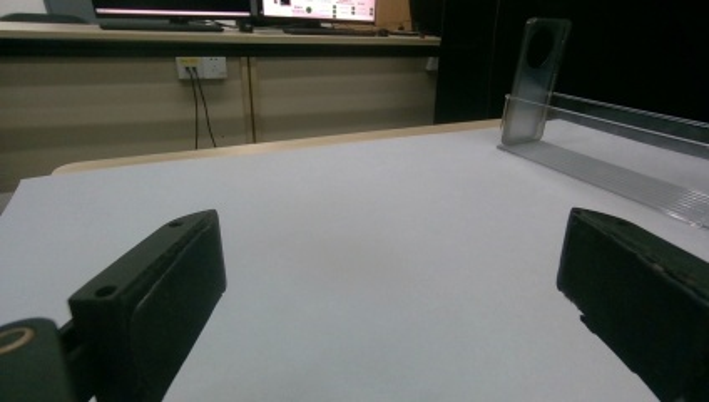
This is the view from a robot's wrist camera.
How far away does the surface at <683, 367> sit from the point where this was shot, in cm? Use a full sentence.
Measured from the camera, the surface at <683, 367> is 6.1 cm away.
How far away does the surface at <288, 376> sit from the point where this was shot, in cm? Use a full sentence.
Measured from the camera, the surface at <288, 376> is 18.1 cm away.
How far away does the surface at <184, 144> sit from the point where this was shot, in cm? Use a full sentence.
Measured from the camera, the surface at <184, 144> is 142.5 cm away.
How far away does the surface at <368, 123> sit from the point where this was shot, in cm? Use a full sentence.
Measured from the camera, the surface at <368, 123> is 182.3 cm away.
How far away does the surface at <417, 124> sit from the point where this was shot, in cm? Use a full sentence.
Measured from the camera, the surface at <417, 124> is 197.7 cm away.
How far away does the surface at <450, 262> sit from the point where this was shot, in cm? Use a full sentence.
Measured from the camera, the surface at <450, 262> is 27.1 cm away.
